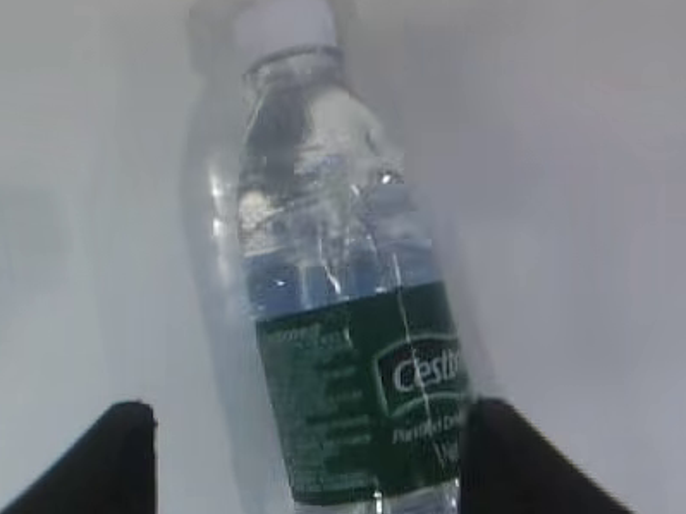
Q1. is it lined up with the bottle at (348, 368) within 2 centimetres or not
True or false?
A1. False.

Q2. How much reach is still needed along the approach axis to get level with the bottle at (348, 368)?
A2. 4.0 inches.

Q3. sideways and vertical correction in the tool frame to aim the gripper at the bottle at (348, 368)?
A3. Right 0.5 inches / down 1.7 inches.

